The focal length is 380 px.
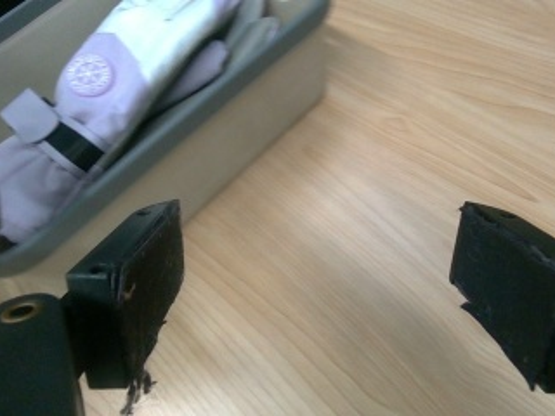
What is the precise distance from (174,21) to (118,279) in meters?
0.219

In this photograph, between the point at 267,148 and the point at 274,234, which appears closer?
the point at 274,234

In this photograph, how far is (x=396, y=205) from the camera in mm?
248

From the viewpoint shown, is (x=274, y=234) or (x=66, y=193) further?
(x=274, y=234)

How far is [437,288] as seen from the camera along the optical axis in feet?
0.721

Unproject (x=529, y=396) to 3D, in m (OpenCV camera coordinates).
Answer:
(0.128, 0.095, 0.188)

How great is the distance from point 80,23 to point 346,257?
11.08 inches

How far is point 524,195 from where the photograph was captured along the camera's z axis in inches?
9.27

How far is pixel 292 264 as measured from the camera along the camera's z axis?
0.797ft

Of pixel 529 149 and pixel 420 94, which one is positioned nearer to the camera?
pixel 529 149

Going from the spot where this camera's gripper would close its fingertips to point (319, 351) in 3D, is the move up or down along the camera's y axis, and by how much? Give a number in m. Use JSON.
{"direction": "down", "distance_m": 0.076}

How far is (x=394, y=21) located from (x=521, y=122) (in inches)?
5.50

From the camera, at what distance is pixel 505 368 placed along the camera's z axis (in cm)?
19.6

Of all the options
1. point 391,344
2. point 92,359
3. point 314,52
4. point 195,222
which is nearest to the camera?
point 92,359

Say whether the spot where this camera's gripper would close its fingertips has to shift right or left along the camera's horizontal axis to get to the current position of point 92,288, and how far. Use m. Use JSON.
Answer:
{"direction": "left", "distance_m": 0.041}

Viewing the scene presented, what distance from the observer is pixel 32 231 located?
0.668ft

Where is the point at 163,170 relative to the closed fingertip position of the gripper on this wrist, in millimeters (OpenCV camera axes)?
(-74, -28, 103)

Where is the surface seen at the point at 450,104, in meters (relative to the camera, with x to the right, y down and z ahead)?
(0.128, -0.076, 0.277)

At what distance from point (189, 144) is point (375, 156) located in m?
0.130

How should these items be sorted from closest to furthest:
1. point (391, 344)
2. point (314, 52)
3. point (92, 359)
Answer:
point (92, 359)
point (391, 344)
point (314, 52)

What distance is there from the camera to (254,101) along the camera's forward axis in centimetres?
23.5

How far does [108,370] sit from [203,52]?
8.93 inches

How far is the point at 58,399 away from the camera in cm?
4.6

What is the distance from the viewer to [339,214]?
0.830 ft

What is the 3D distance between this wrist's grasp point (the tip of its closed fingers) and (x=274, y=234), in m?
0.143

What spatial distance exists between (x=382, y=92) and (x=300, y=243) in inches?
5.47

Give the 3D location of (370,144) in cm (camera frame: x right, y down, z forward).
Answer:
(6.7, -4.6, 27.3)
